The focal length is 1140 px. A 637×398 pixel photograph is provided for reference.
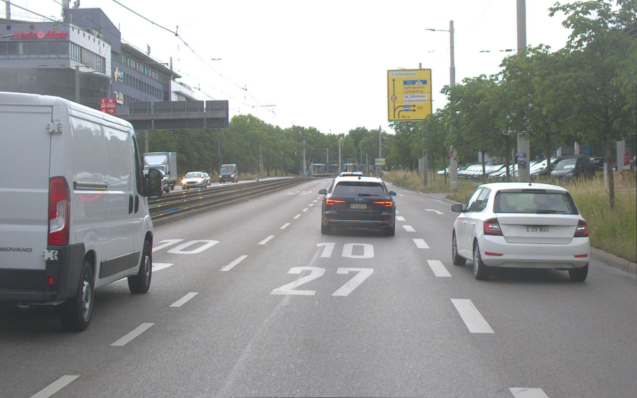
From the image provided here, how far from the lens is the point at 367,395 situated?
8.27 meters

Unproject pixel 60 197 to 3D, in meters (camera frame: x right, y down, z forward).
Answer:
(-2.12, 0.02, 9.41)

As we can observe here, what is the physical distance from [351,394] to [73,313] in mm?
2862

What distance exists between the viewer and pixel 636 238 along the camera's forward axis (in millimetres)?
21979

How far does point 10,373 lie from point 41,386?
70cm

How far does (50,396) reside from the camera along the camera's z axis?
7912mm

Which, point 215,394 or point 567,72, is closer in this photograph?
point 215,394

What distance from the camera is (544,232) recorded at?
15734 mm

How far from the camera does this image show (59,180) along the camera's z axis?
30.9 ft

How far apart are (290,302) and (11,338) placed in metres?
4.25

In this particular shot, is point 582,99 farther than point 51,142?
Yes

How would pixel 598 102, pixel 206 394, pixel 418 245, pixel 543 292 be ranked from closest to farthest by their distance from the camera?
1. pixel 206 394
2. pixel 543 292
3. pixel 418 245
4. pixel 598 102

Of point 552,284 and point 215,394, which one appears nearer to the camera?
point 215,394

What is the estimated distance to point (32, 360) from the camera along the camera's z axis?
9.28 meters

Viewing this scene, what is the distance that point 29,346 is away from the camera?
10162 mm

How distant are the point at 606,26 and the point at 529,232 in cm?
1374

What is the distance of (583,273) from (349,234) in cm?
1173

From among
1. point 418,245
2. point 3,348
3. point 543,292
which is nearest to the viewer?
point 3,348

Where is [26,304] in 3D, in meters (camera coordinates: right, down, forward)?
(-2.37, 0.89, 9.29)

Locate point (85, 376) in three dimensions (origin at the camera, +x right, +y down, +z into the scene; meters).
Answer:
(-1.77, 1.38, 8.70)

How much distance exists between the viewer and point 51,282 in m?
9.35

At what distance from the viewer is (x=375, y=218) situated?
85.7ft

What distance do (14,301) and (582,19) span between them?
21193mm
